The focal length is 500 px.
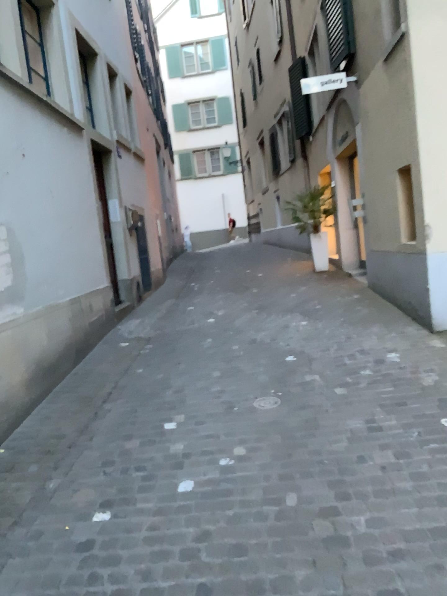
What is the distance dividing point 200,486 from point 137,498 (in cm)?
31

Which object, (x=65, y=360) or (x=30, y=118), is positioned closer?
(x=30, y=118)

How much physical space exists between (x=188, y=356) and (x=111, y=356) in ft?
2.60

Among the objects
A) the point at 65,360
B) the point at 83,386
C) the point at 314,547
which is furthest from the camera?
the point at 65,360

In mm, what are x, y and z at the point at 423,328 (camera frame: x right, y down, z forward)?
(1885, 345, 4664)

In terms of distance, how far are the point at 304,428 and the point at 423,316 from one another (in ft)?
7.25

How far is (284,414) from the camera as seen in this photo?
323 cm

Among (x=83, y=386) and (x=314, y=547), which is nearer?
(x=314, y=547)

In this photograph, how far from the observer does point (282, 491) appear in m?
2.39

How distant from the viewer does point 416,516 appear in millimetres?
2096

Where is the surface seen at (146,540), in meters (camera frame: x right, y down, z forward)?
(-0.33, 1.07, 2.13)

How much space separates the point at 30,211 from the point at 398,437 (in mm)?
3166

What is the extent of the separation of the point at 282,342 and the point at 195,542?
285 cm

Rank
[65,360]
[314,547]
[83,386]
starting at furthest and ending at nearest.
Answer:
1. [65,360]
2. [83,386]
3. [314,547]

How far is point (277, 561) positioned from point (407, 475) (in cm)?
84

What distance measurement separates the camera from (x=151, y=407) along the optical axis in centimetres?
358

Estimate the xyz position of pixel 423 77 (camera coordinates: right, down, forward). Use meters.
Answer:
(1.77, -1.88, 4.37)

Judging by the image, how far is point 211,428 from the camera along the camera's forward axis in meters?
3.14

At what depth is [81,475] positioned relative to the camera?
8.95 feet

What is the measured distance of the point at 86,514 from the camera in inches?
92.7

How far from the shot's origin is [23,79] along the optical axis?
3963 millimetres

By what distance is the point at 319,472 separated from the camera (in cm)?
251

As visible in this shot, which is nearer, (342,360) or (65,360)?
(342,360)
